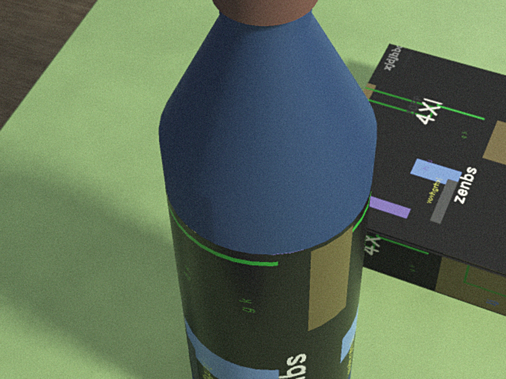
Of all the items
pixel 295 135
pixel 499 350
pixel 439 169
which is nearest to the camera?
pixel 295 135

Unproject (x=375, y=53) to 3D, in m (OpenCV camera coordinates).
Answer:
(0.071, -0.078, 0.550)

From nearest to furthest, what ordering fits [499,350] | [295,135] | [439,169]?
[295,135]
[499,350]
[439,169]

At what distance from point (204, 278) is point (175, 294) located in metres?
0.128

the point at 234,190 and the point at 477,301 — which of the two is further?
the point at 477,301

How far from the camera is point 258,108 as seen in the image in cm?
26.9

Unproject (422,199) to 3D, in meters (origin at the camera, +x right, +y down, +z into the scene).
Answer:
(0.078, 0.005, 0.442)

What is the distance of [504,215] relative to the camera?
435 millimetres

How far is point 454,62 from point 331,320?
21.2 centimetres

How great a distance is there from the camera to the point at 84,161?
501mm

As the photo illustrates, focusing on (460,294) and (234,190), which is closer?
(234,190)

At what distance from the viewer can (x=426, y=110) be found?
1.572 ft

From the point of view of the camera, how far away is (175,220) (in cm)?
31.5

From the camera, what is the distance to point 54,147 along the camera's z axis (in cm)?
50.8

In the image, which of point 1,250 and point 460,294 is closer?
point 460,294

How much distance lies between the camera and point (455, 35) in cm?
55.9

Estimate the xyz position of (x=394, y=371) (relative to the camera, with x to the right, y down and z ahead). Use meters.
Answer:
(0.061, 0.079, 0.417)

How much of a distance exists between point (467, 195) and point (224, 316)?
162 mm

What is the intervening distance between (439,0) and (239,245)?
0.334 m

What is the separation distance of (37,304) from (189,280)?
0.449 ft

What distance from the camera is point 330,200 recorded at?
0.286 m

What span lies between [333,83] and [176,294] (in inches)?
7.70

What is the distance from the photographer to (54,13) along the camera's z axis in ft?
6.416
